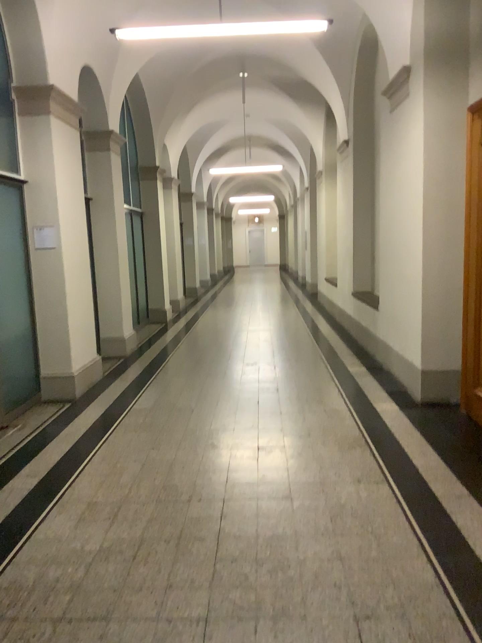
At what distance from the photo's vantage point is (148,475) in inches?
139

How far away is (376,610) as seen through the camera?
2.16 meters

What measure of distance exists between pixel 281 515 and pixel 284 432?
1.30 metres

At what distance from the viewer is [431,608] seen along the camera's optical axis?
2176 mm

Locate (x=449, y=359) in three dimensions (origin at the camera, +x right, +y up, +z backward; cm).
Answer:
(189, -40, -482)

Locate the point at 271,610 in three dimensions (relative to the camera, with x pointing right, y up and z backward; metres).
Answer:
(0.13, -1.22, -2.19)

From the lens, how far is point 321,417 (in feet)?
14.9

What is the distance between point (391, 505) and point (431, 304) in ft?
7.44

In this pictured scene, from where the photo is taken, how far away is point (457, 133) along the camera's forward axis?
14.9 ft

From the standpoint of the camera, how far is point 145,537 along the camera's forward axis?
277 centimetres

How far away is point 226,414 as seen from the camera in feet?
15.3

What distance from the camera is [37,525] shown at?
9.56 feet

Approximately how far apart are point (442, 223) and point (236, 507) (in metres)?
3.09

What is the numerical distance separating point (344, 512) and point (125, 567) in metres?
1.21

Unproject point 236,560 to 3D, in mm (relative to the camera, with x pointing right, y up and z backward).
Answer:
(-19, -1175, -2551)

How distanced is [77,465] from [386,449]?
219cm

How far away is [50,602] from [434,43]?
189 inches

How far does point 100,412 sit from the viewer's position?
486cm
